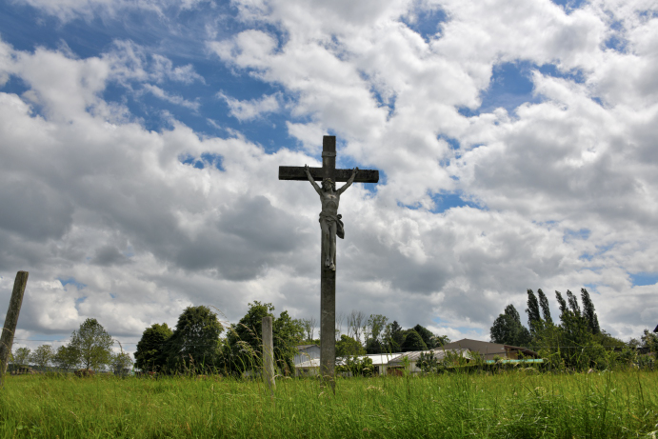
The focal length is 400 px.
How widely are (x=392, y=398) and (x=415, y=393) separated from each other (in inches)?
13.4

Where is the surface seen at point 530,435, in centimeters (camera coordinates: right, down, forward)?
(174, 186, 344)

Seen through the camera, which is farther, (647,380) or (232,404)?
(647,380)

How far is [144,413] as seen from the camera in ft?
16.8

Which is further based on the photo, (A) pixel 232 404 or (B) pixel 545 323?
(B) pixel 545 323

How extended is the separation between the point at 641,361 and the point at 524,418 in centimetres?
443

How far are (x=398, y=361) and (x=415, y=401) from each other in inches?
55.6

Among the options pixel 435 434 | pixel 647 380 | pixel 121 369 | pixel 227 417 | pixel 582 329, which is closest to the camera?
pixel 435 434

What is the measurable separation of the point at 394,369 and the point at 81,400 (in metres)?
4.75

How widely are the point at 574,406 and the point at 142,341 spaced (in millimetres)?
50274

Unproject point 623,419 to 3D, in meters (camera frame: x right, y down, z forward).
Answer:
(2.61, 1.77, 3.54)

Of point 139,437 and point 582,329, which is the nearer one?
point 139,437

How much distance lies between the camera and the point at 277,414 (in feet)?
14.2

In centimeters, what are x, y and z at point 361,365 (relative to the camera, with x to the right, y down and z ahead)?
(57, 258, 708)

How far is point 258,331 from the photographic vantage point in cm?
3597

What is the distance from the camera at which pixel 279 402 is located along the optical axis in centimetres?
469

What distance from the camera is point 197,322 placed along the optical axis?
3784cm

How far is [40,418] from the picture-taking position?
5.45m

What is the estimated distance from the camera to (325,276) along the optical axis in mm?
7703

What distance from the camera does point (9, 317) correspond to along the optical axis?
7891mm

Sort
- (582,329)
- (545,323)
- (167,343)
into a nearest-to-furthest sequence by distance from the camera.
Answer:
(545,323) < (582,329) < (167,343)

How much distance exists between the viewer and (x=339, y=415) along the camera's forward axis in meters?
4.16

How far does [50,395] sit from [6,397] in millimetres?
688
